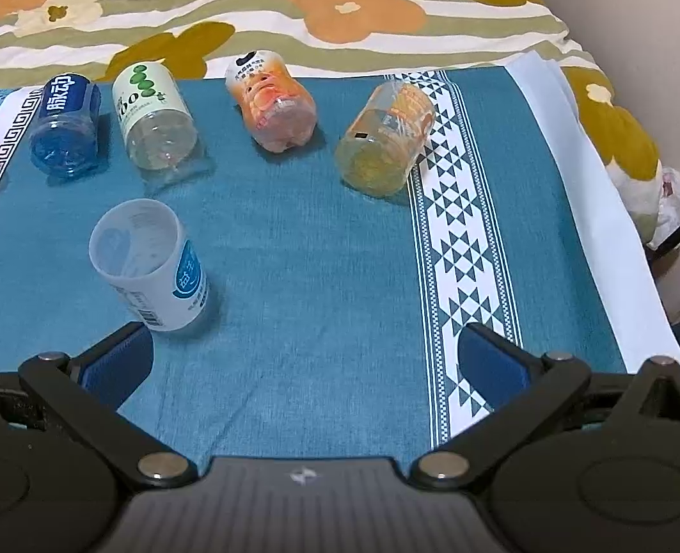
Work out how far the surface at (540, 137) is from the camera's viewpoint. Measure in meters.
The range from the camera to the surface at (540, 137) is 0.410 meters.

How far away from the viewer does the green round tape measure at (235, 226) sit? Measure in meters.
There isn't a green round tape measure in this view.

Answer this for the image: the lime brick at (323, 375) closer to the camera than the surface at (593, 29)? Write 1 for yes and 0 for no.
I can't see the lime brick here.

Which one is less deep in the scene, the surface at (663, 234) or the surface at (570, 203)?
When the surface at (663, 234) and the surface at (570, 203) are compared by distance to the camera, the closer is the surface at (570, 203).

